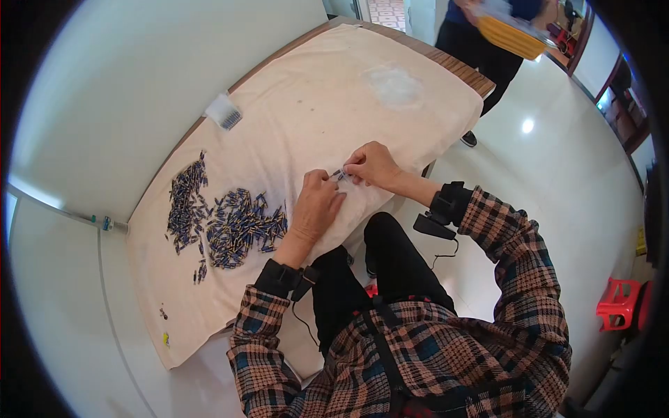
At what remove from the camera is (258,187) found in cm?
47.0

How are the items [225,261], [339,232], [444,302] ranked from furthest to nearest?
[444,302] > [225,261] > [339,232]

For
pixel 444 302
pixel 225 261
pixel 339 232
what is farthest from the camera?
pixel 444 302

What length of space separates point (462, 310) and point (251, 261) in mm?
1128

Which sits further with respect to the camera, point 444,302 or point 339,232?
point 444,302

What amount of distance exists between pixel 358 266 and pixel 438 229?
0.830 meters

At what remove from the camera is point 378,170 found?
331mm

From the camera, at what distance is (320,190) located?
0.355 metres

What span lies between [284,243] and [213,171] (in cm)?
35.3

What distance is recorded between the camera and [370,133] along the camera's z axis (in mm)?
431

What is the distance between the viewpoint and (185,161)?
1.960 feet

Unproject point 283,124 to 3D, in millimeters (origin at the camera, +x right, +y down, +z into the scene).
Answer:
(-128, -224, 500)

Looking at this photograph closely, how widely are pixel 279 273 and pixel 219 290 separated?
0.736 feet

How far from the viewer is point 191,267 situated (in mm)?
475

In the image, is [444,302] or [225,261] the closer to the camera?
[225,261]

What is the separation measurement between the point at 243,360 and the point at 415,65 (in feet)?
2.446

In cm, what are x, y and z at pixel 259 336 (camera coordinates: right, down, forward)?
(-12.3, 20.2, 29.4)

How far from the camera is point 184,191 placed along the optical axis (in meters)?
0.539

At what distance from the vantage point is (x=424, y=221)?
0.326m

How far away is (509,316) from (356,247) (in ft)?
3.197

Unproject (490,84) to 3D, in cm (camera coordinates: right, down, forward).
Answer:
(43.6, -36.1, 39.5)

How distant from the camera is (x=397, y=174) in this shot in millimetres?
320
